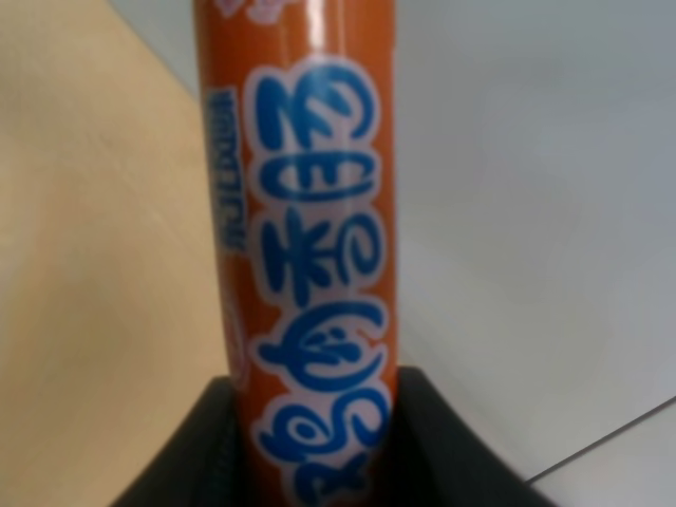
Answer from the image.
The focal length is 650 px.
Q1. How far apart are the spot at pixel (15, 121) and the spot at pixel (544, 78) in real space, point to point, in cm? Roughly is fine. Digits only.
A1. 31

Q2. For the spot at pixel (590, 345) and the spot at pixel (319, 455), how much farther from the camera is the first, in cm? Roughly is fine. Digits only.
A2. 29

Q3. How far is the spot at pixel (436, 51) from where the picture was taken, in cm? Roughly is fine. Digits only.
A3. 35

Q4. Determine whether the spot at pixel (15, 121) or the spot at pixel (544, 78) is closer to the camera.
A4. spot at pixel (544, 78)

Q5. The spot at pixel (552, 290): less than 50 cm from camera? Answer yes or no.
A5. yes

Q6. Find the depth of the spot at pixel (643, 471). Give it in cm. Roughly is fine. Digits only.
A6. 39

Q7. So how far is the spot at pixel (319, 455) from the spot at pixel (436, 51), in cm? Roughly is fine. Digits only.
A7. 30

